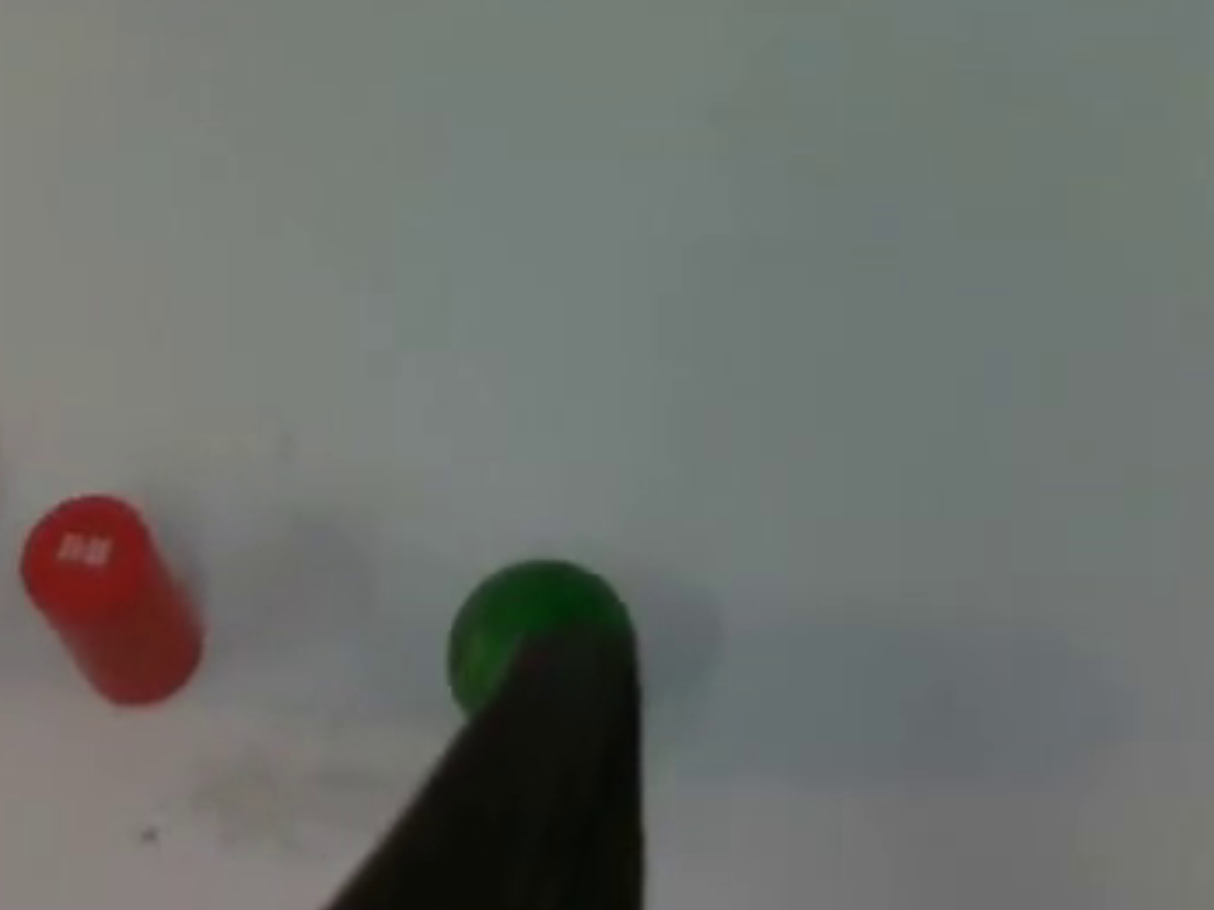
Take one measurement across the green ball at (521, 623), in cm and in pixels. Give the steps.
Physical size: about 4.1 cm
Edge pixels: (448, 661), (603, 582)
Apparent size = sqrt((603 - 448)^2 + (661 - 582)^2) = 174 px
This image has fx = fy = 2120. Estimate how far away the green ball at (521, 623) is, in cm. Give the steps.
Distance from the camera = focal length * physical size / apparent size = 2120 * 4.1 / 174 = 50.0 cm
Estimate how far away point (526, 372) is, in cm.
58.6
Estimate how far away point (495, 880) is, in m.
0.086
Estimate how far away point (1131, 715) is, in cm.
52.7
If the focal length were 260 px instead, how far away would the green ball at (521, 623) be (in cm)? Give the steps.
Distance from the camera = focal length * physical size / apparent size = 260 * 4.1 / 174 = 6.1 cm
